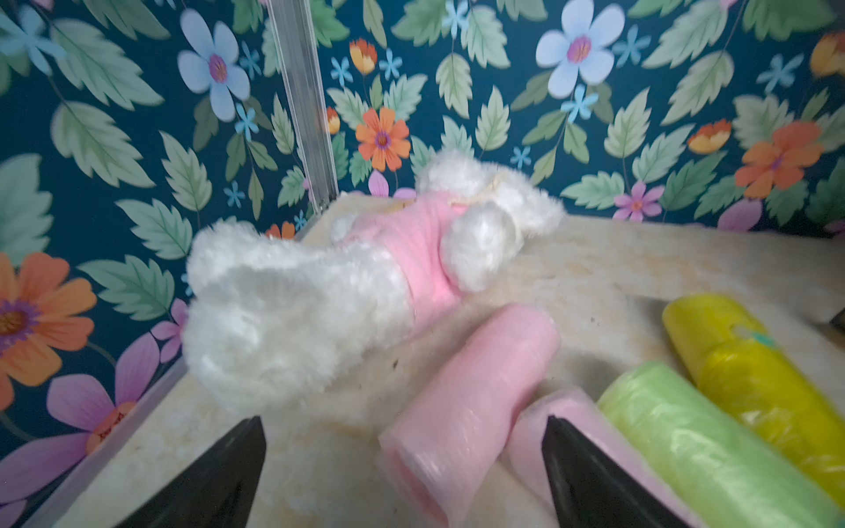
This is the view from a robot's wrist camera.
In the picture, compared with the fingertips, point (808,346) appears higher.
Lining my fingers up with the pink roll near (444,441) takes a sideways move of 19 millimetres to the right.
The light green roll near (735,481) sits 168 millimetres from the gripper's fingertips.
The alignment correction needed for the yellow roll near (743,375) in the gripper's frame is 218 millimetres to the right and 57 millimetres down.
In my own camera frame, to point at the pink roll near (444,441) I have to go down.
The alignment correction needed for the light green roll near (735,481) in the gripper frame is 156 millimetres to the right and 61 millimetres down.
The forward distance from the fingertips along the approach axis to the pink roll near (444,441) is 36 millimetres.
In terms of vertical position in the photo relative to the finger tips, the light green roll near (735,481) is further down.
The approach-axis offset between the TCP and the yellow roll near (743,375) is 78 millimetres.
